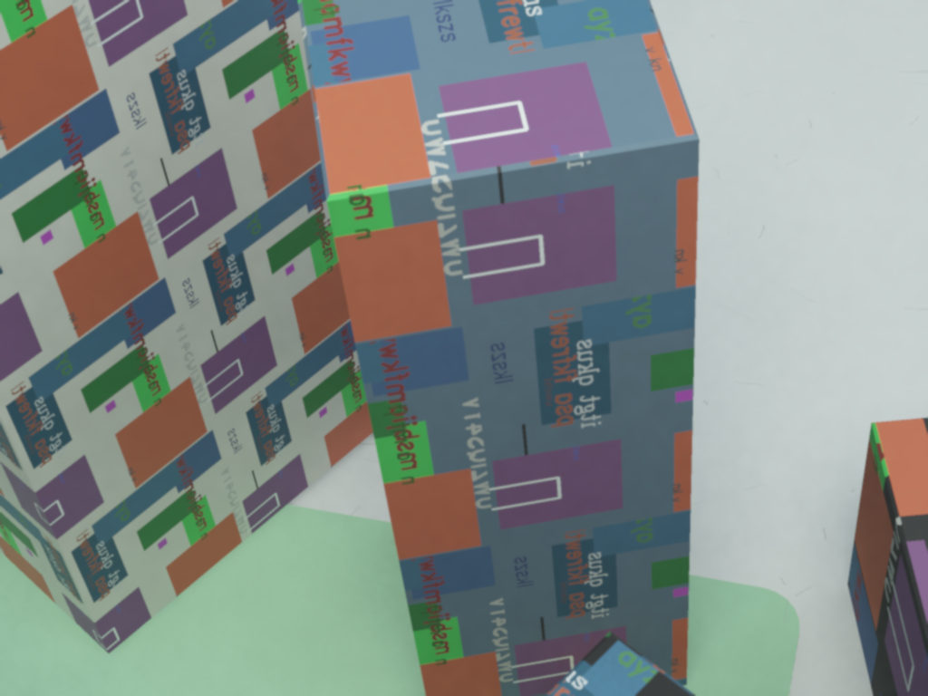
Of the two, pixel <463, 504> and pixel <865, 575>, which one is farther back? pixel <865, 575>
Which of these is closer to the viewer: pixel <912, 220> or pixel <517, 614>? pixel <517, 614>
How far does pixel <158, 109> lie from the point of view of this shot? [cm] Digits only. 38.7
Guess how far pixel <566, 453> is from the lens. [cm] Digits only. 37.5
